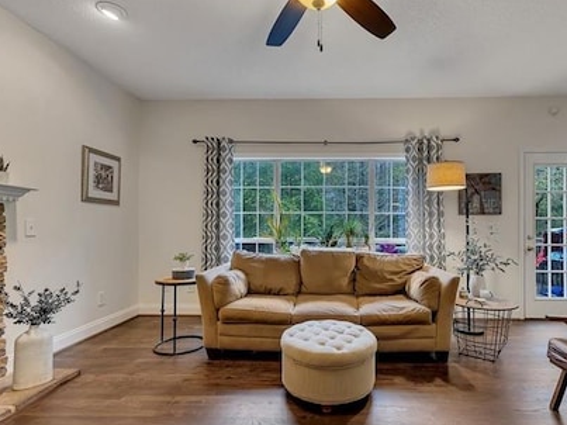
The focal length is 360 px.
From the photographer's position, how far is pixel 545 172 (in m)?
4.03

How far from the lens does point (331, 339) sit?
235cm

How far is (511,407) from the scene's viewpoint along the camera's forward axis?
6.86 ft

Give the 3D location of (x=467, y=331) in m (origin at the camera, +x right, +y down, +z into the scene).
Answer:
(1.88, 1.21, 3.42)

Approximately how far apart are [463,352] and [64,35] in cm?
438

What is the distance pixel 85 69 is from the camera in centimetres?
377

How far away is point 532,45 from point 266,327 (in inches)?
129

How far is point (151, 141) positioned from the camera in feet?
15.6

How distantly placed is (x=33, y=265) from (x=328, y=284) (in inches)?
98.1

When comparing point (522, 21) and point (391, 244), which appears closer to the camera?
point (522, 21)

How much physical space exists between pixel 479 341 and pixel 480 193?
5.79 ft

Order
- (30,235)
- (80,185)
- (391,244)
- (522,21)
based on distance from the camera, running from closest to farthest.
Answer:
1. (522,21)
2. (30,235)
3. (80,185)
4. (391,244)

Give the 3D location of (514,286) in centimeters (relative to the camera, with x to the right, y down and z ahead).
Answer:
(279, 89, 401)

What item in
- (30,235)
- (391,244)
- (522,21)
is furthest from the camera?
(391,244)

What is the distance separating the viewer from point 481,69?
339 cm

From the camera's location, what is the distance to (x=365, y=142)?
4371 millimetres

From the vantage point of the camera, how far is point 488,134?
4.13m

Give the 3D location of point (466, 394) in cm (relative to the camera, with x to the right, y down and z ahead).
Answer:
(125, 123, 227)

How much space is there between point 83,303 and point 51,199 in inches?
42.5

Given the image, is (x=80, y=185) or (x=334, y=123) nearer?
(x=80, y=185)

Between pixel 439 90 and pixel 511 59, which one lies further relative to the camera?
pixel 439 90

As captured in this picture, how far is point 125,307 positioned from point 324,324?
2.79 meters

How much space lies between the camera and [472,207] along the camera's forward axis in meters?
4.12
